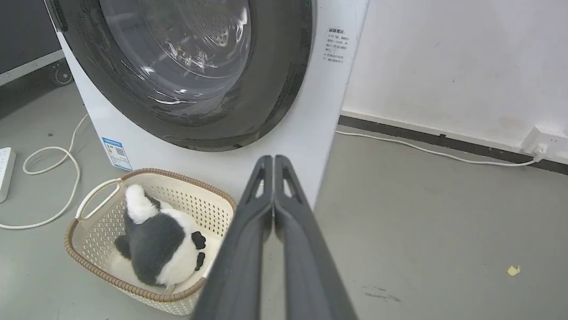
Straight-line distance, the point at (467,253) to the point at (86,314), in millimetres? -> 874 millimetres
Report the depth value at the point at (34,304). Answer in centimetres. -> 49.2 centimetres
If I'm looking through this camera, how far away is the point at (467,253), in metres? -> 0.675 metres
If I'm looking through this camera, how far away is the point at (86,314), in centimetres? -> 49.3 centimetres
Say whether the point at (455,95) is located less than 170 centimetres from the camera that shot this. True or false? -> true
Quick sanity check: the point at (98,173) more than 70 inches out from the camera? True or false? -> false
